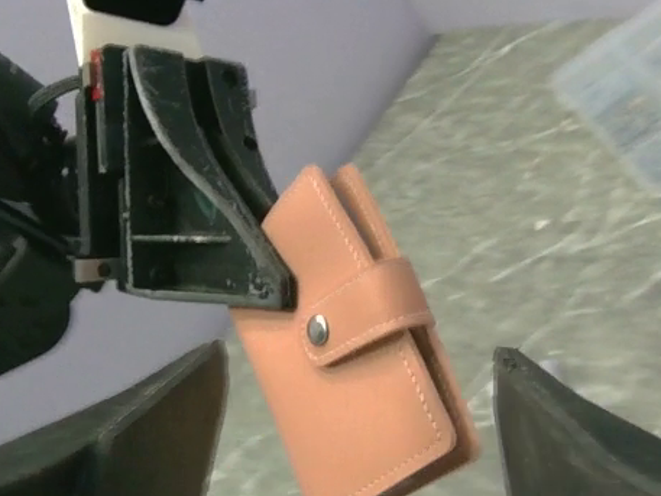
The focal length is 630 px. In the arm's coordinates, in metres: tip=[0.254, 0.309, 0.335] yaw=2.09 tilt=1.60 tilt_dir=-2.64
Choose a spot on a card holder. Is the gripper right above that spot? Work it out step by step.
Card holder: at (349, 362)
Going straight down, the gripper lands at: (449, 430)
Offset right in the image ≈ -0.028 m
Offset up in the image ≈ 0.028 m
Image right, in the arm's axes = (cos(yaw), sin(yaw)) = (cos(2.09), sin(2.09)) = (-0.496, 0.868)
Image up, in the arm's axes = (-sin(yaw), cos(yaw)) = (-0.868, -0.496)
Move = offset right × image right + offset up × image up = -0.028 × (-0.496, 0.868) + 0.028 × (-0.868, -0.496) = (-0.010, -0.038) m
New position = tip + move = (0.254, 0.309) + (-0.010, -0.038) = (0.244, 0.271) m
Length of the move = √((-0.010)² + (-0.038)²) = 0.039 m
Lined up (within 0.02 m)? 0.039 ≥ 0.02, so no
